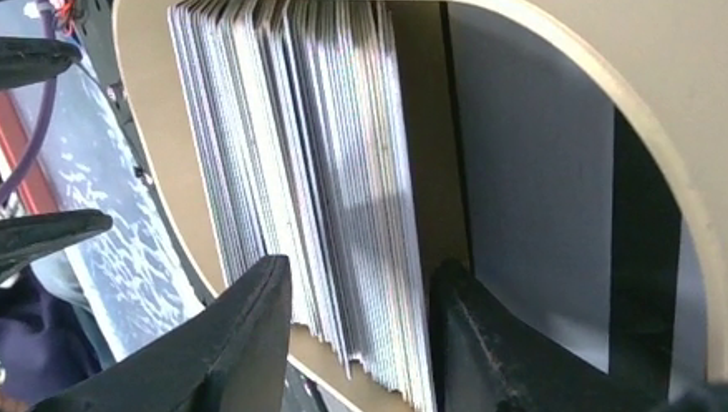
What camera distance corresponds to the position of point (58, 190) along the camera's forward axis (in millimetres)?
669

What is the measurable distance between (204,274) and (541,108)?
140 millimetres

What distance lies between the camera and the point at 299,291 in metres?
0.175

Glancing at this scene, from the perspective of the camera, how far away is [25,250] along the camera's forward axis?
17.1 centimetres

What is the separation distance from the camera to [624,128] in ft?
0.363

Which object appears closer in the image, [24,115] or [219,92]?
[219,92]

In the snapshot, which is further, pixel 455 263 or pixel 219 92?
pixel 219 92

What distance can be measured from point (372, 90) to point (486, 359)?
0.057 m

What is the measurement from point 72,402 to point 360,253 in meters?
0.082

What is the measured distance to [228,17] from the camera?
0.151 meters

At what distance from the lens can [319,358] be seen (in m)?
0.180

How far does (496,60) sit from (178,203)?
135 millimetres

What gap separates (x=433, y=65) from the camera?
0.135m

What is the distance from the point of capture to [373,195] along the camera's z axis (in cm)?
13.9

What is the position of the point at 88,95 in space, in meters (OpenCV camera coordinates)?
(-0.164, -0.066, 0.428)

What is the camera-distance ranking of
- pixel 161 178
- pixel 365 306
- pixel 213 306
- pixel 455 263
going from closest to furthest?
pixel 213 306, pixel 455 263, pixel 365 306, pixel 161 178

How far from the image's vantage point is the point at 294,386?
34.3 centimetres

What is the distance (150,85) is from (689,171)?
17.8 cm

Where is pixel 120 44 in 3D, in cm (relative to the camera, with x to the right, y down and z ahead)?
(-7.0, -4.6, 20.5)

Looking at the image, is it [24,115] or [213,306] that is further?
[24,115]

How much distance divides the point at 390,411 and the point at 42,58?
0.120 metres

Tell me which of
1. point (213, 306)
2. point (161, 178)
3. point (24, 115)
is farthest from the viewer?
point (24, 115)

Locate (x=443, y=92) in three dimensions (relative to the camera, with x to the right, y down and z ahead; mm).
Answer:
(15, -22, 138)
